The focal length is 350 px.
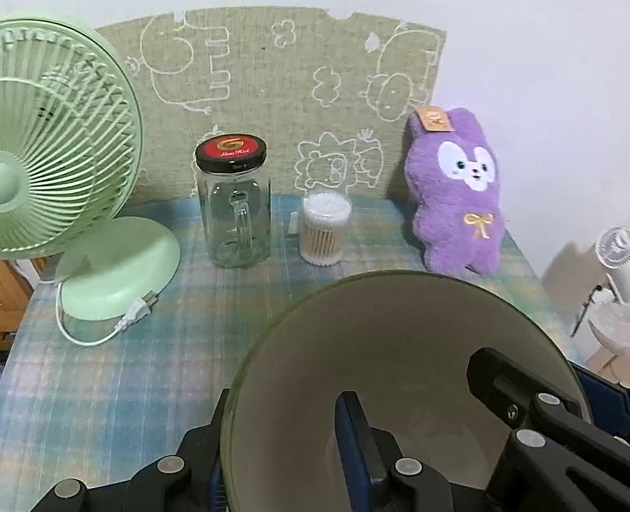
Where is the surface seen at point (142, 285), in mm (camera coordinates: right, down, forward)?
(-186, 28, 346)

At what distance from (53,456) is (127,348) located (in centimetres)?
13.4

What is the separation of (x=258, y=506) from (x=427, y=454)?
0.285 ft

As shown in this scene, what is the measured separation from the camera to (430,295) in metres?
0.124

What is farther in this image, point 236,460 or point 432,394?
point 432,394

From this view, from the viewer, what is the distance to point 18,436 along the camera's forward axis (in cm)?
20.8

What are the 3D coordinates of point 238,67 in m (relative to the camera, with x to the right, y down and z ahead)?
(-0.084, -0.228, 0.367)

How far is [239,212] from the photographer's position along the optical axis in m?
0.330

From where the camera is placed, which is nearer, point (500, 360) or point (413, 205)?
point (500, 360)

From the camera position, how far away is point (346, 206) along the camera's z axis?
1.260ft

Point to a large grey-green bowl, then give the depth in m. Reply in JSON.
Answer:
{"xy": [397, 354], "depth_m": 0.127}

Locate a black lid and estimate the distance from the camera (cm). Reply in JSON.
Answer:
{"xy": [232, 155], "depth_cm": 31.6}

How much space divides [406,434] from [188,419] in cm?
20.6

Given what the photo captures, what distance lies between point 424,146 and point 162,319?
360 mm

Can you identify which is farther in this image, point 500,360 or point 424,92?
point 424,92

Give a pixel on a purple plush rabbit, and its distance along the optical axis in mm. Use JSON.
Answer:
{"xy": [457, 202], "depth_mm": 390}

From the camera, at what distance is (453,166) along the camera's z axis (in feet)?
1.280

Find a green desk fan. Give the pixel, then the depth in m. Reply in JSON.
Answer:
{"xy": [21, 138], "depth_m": 0.152}

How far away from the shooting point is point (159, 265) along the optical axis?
1.218 ft

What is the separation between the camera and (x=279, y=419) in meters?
0.096

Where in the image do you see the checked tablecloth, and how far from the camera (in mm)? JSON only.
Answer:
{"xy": [146, 365], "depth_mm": 292}

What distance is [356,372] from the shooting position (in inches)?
4.83
